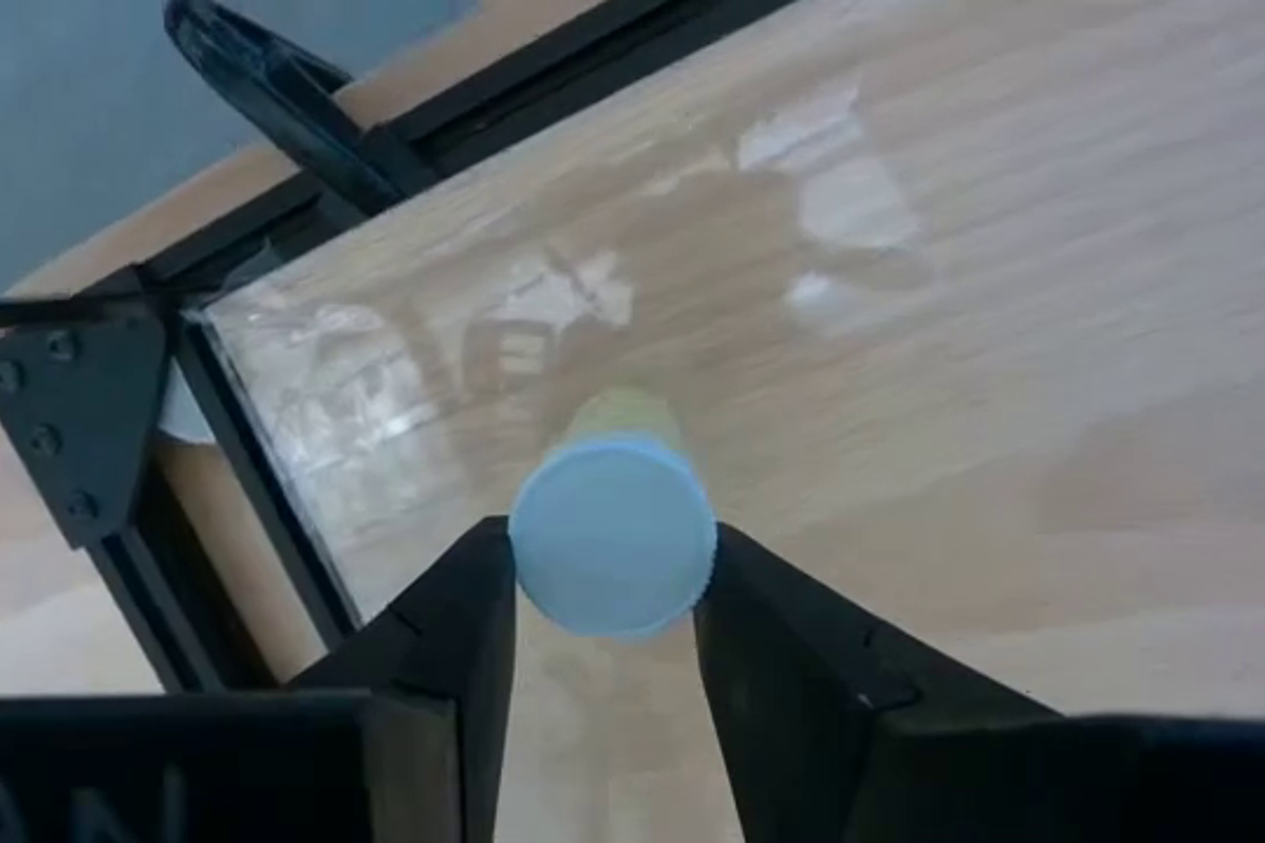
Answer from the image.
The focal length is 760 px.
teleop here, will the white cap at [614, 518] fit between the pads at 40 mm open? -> Yes.
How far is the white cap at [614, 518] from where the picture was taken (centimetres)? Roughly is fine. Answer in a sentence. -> The estimated depth of the white cap at [614, 518] from the camera is 9 cm.
